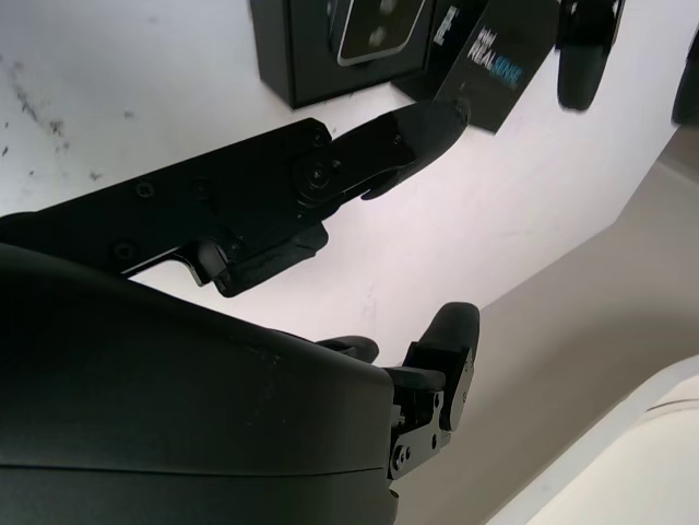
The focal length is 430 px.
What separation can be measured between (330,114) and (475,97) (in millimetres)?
103

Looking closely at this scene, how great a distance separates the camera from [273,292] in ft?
1.200

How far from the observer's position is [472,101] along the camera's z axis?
0.958 ft

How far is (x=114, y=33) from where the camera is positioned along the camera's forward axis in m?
0.183

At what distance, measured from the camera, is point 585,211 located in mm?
744

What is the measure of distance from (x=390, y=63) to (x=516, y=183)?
32.2cm

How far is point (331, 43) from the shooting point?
19.6 centimetres

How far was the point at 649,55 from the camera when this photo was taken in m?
0.480

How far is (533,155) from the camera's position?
481 millimetres

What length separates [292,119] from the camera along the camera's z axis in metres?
0.258

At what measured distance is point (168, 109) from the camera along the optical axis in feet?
0.707

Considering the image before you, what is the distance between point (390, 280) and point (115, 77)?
336 millimetres

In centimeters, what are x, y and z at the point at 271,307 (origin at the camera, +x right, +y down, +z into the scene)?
(-7.8, 3.9, 38.0)

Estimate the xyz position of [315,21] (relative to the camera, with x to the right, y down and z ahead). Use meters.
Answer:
(-0.019, -0.105, 0.186)

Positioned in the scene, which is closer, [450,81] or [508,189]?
[450,81]

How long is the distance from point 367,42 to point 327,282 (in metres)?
0.236

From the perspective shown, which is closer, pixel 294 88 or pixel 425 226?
pixel 294 88

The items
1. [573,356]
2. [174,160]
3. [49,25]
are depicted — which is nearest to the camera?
[49,25]

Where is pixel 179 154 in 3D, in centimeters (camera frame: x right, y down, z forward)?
(-9.8, -5.9, 23.4)

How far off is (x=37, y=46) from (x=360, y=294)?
33.7 cm

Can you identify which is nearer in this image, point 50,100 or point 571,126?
point 50,100

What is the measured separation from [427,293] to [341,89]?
39.2cm

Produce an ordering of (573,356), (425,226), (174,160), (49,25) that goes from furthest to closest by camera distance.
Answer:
(573,356)
(425,226)
(174,160)
(49,25)
